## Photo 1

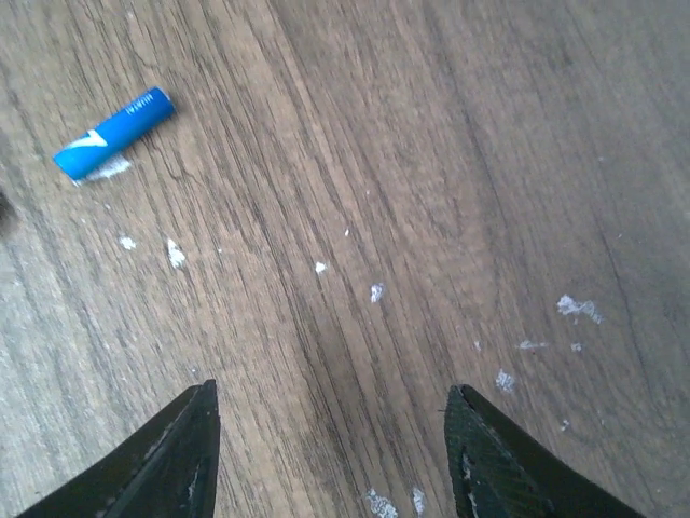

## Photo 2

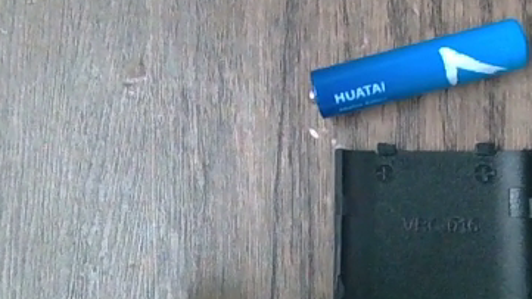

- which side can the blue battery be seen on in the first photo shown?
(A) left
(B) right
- A
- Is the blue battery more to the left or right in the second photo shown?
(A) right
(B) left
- A
